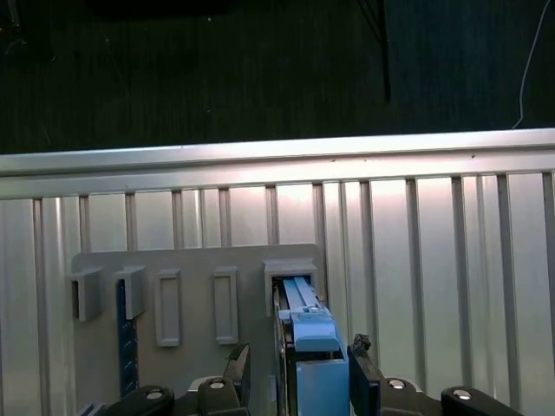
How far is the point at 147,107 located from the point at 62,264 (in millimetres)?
942

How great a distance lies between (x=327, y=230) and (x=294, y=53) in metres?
0.983

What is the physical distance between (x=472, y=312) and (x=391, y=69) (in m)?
1.021

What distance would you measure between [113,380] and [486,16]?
1.439m

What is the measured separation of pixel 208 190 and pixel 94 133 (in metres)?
1.013

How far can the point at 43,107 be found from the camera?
1.112m

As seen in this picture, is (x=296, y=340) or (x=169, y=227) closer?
(x=296, y=340)

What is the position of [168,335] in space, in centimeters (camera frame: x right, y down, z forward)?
(-8.6, 9.8, 27.0)

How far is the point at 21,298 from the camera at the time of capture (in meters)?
0.285

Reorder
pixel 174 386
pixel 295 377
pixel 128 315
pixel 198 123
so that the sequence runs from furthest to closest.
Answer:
pixel 198 123 > pixel 174 386 > pixel 128 315 > pixel 295 377

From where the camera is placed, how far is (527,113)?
1128 millimetres

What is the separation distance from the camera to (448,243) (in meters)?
0.290

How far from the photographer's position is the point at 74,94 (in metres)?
1.111

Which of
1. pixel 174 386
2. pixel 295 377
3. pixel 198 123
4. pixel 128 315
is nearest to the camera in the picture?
pixel 295 377

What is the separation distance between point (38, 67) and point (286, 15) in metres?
0.830

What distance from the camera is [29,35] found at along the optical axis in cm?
110.8

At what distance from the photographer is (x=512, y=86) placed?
3.708 ft

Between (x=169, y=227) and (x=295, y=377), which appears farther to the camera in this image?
(x=169, y=227)

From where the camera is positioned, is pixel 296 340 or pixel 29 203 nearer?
pixel 296 340

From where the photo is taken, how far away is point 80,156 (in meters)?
0.285

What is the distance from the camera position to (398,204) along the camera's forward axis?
0.952ft

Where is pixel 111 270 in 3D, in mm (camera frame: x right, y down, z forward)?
(-135, 48, 278)

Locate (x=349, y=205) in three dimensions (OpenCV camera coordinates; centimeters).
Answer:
(6.0, -0.5, 28.9)
